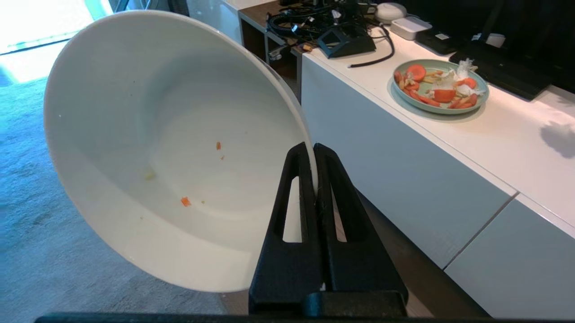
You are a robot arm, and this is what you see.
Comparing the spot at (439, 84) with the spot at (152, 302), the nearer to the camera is the spot at (439, 84).
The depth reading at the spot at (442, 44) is 30.0 inches.
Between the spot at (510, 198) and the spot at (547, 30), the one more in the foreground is the spot at (510, 198).
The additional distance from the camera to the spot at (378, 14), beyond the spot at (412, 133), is 11.6 inches.
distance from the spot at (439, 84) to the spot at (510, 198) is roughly 11.3 inches
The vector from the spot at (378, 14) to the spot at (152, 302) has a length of 40.7 inches.
